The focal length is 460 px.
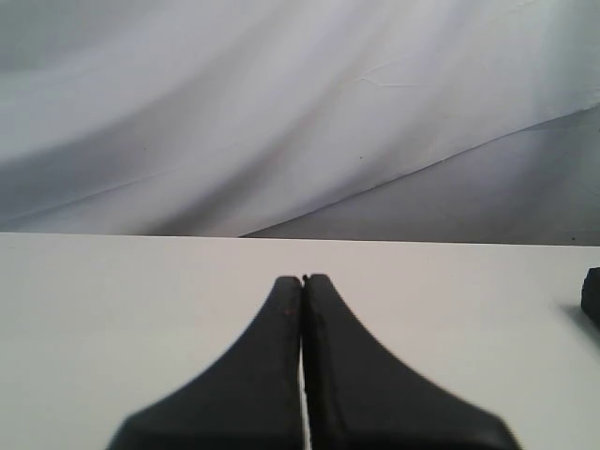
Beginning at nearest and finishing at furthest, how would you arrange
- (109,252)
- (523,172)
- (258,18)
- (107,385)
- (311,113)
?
(107,385), (109,252), (258,18), (311,113), (523,172)

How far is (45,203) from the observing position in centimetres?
94.0

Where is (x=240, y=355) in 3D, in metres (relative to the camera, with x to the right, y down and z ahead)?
(-0.010, 0.025, 0.077)

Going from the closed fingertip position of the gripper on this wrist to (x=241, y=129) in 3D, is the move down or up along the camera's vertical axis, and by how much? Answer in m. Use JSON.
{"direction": "up", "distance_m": 0.180}

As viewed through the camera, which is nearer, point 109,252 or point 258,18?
point 109,252

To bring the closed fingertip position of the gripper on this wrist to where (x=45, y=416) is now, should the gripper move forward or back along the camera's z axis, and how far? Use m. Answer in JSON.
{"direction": "forward", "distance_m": 0.261}

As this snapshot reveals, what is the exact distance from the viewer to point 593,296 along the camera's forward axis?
48.7 centimetres

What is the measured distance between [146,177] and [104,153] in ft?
0.297

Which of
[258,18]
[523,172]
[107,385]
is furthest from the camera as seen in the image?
[523,172]

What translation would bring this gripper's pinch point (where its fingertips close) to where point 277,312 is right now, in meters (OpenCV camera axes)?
(-0.006, -0.010, -0.025)

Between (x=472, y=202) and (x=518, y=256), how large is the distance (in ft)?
1.104

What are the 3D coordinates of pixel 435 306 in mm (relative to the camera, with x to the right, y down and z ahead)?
(163, 121, 552)

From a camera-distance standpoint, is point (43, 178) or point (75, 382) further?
point (43, 178)

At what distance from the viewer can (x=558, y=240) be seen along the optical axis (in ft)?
3.444

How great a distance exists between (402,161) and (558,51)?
35.9 centimetres

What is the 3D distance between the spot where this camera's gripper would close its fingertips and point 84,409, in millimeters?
352

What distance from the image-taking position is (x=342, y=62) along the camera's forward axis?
890mm

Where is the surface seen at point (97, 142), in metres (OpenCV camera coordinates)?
(-0.391, -0.121, 0.903)

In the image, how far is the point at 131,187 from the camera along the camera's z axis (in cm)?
94.0

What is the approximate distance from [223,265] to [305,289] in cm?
54.0

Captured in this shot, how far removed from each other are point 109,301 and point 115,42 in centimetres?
52.9

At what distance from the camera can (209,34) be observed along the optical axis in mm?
858

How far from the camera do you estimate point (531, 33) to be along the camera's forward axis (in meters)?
0.896

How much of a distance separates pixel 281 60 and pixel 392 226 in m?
0.425

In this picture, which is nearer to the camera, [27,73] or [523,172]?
[27,73]

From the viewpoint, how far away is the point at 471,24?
887 mm

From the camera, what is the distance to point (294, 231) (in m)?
1.004
